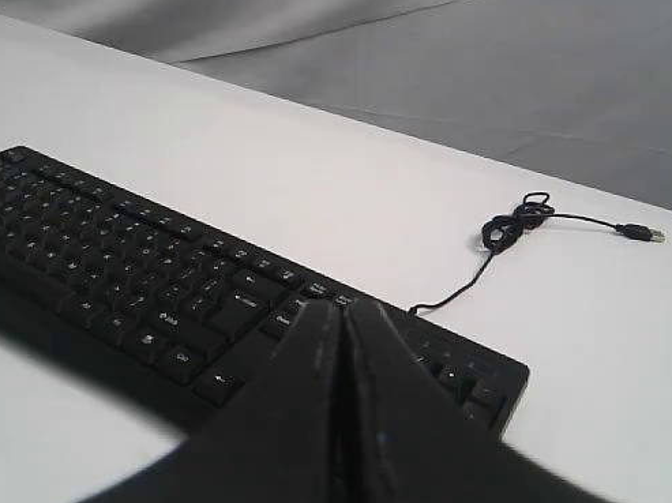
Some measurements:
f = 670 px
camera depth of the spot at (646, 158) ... 107.8 cm
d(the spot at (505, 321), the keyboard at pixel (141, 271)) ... 24.4 cm
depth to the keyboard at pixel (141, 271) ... 42.4 cm
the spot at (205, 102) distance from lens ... 73.0 cm
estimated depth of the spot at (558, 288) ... 51.0 cm
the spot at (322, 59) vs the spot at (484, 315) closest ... the spot at (484, 315)
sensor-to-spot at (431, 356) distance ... 39.2 cm
